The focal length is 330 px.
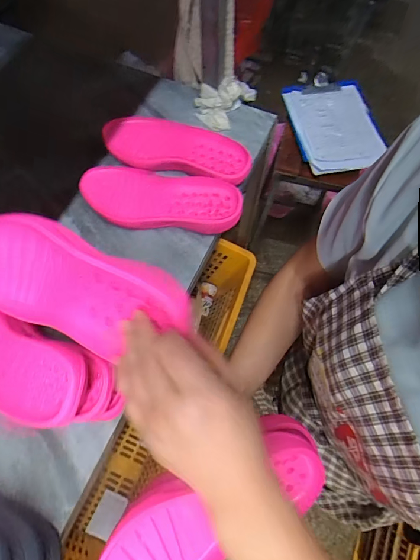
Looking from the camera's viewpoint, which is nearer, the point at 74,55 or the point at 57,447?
the point at 57,447

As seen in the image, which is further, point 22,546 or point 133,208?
point 133,208

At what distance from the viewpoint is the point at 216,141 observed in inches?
21.78

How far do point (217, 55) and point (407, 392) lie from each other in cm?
55.7

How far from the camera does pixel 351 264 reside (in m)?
0.32

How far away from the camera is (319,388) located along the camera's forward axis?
0.35 m

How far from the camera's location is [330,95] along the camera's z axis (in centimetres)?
95.2

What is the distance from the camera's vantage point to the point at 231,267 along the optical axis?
107.4 centimetres

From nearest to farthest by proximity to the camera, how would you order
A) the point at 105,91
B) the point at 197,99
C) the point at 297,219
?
the point at 197,99
the point at 105,91
the point at 297,219

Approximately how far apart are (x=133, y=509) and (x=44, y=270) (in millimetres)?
236

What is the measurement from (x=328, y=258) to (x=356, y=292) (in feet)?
0.29

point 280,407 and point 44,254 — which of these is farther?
point 280,407

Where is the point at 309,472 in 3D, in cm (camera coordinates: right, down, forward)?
(10.0, 19.2, 33.4)

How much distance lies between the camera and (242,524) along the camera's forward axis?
0.695 feet

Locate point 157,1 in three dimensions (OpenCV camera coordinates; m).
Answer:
(-0.099, -0.522, 0.627)

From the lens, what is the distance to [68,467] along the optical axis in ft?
1.35

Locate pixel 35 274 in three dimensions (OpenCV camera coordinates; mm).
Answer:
(-156, -5, 300)

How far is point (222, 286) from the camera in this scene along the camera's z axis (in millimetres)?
1170

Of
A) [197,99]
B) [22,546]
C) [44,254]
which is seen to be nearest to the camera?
[44,254]

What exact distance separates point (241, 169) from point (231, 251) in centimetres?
49.9

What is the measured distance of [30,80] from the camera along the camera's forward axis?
653 millimetres

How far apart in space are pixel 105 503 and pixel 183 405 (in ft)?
3.77

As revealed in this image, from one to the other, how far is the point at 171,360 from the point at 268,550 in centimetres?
13.2
